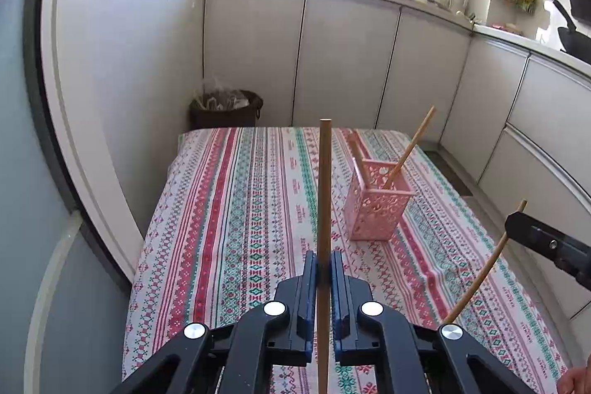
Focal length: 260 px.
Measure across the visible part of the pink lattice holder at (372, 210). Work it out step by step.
True size ≈ 12.1 cm
Opposite edges: (371, 240), (387, 162)
Size in the image = √((387 - 371)² + (240 - 162)²) = 80 px
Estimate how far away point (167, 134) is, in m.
0.628
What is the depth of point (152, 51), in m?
0.442
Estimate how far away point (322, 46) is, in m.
0.911
